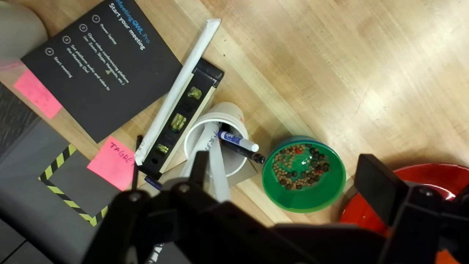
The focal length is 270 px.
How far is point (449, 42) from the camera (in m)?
0.357
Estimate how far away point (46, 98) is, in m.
0.440
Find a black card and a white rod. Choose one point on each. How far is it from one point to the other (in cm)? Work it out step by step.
Black card: pixel (106, 66), depth ≈ 38.3 cm
White rod: pixel (214, 22), depth ≈ 35.7 cm
Offset in the image plane ≈ 16.3 cm
Depth offset = 38.3 - 35.7 = 2.6 cm
Distance = √(offset in the image plane² + depth offset²) = √(16.3² + 2.6²) = 16.5 cm
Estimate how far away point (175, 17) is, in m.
0.377
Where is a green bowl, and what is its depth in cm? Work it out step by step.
Pixel: (306, 200)
Edges: (269, 156), (337, 197)
Size in pixels = √((337 - 269)² + (197 - 156)²) = 79 px
Real size ≈ 11.7 cm
Distance = focal length · real size / size in pixels = 270 · 11.7 / 79 = 40.0 cm
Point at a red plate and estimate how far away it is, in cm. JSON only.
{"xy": [443, 176], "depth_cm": 40.7}
